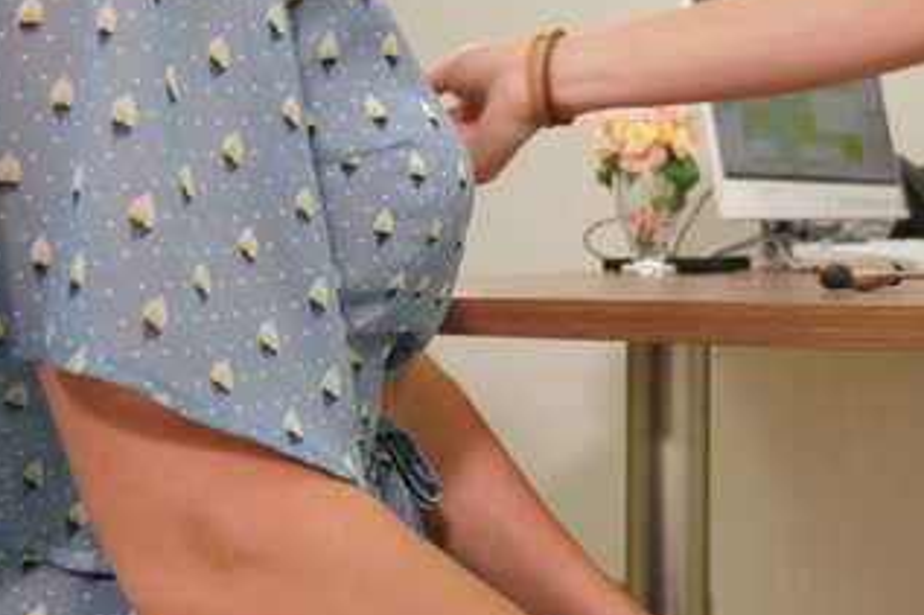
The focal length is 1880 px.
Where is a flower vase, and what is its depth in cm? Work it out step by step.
Location: (648, 220)
Edge pixels: (642, 173), (654, 275)
Apparent size = sqrt((654 - 642)**2 + (275 - 173)**2) = 103 px
Physical size ~ 11.4 cm
Depth = focal length * physical size / apparent size = 1880 * 11.4 / 103 = 208.1 cm
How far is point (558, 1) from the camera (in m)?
2.776
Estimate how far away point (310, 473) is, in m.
0.906
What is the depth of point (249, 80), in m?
0.910
